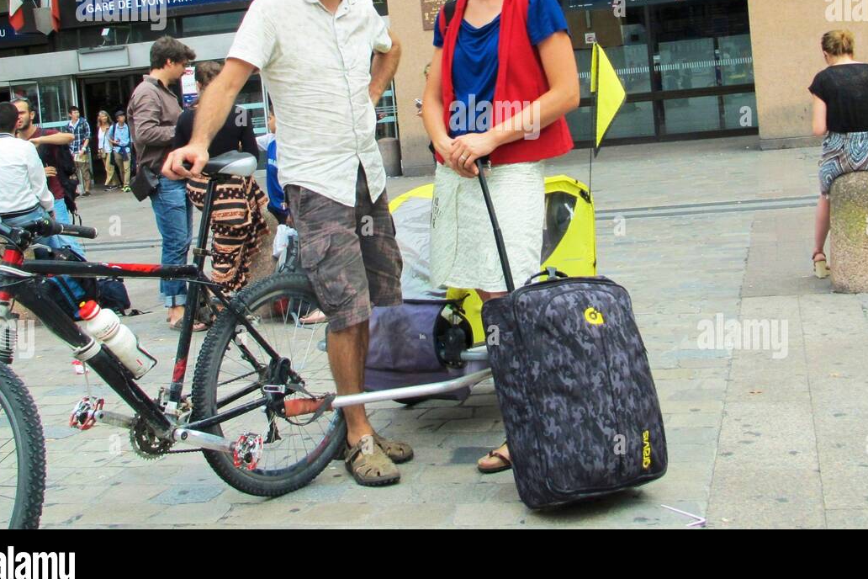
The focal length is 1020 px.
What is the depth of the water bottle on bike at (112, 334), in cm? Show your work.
Edges: (80, 305), (152, 369)
Physical span ≈ 30.5 cm
Apparent span = √((152 − 80)² + (369 − 305)²) = 96 px
Depth = focal length × physical span ÷ apparent span = 1020 × 30.5 ÷ 96 = 324.1 cm
